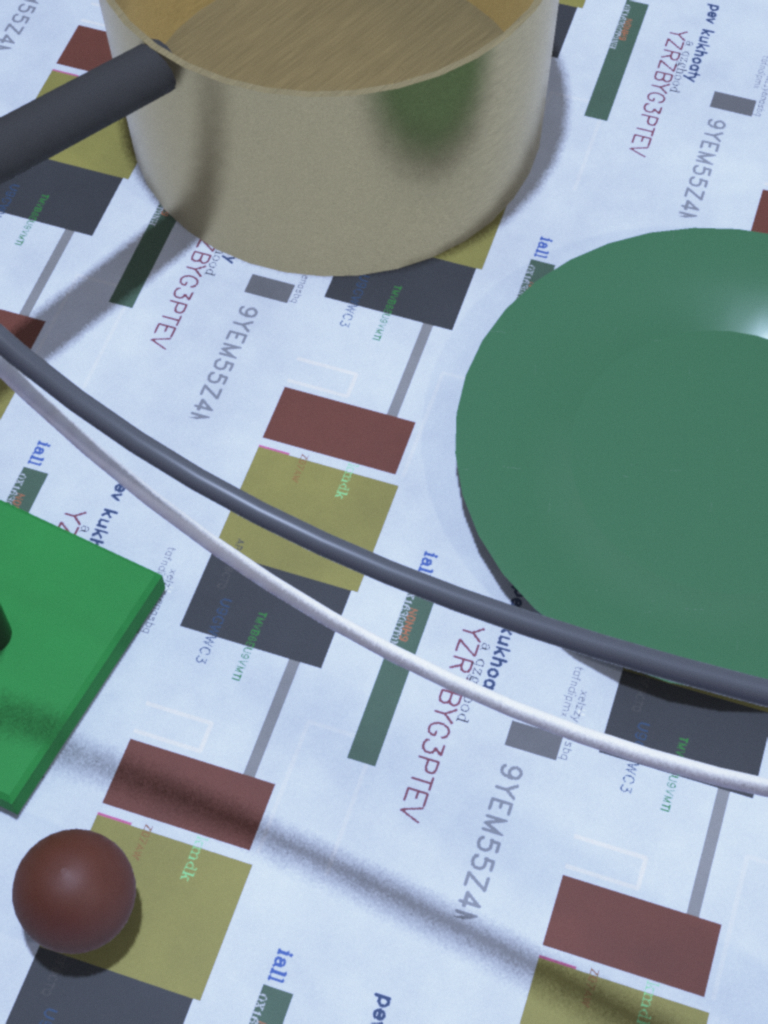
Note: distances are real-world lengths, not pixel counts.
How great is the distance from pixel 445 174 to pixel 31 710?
0.280 meters

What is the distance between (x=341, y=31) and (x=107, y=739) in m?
0.377

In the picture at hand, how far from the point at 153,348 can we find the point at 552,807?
26.6 cm

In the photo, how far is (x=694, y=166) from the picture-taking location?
80.0cm

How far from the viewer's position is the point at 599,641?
1.400ft

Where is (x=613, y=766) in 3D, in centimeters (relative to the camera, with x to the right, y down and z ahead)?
(8.6, 9.6, 65.1)

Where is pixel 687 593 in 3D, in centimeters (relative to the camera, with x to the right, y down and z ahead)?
(11.9, 3.2, 68.2)

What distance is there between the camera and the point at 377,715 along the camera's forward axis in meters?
0.663

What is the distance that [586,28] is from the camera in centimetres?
84.5

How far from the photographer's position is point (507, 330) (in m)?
0.736

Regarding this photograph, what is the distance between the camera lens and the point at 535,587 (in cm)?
67.4

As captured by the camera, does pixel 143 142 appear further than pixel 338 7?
No

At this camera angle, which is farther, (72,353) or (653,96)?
(653,96)

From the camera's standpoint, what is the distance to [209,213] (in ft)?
2.481

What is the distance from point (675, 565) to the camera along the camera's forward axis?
68.9 cm

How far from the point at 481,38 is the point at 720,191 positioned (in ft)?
0.466

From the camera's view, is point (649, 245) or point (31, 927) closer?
point (31, 927)
